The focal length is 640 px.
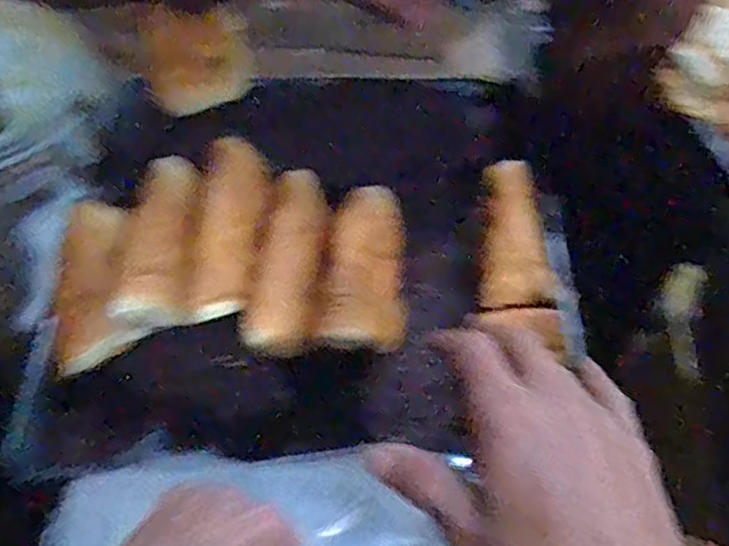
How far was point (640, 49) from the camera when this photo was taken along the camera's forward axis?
1.978 ft

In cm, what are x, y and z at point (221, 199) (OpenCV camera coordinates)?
(-11.6, -5.9, 51.3)

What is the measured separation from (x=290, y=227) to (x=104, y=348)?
0.187 m

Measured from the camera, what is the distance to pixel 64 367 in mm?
515

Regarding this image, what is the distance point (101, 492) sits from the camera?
1.445ft

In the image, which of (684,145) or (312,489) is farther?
(684,145)

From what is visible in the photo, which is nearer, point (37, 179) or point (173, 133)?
point (37, 179)

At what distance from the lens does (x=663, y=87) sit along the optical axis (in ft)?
1.945

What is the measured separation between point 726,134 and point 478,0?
29.1cm

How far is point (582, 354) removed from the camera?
524mm

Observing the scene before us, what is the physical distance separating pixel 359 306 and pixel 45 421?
27.2 cm

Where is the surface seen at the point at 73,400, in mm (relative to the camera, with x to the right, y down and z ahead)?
(-241, 106, 526)

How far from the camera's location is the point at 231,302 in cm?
50.2

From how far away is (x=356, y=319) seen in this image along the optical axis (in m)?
0.506

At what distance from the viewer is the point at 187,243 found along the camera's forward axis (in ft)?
1.674

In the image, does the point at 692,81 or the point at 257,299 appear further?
the point at 692,81

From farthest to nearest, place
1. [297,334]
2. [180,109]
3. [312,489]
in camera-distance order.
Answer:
[180,109]
[297,334]
[312,489]

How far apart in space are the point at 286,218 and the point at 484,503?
328 millimetres

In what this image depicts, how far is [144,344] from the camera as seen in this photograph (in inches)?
21.53

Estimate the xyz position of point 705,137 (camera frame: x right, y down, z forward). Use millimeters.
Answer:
(311, -123, 579)

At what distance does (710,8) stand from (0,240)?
0.721 meters

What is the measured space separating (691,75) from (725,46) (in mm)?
54

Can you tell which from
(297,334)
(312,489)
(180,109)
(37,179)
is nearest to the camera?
(312,489)
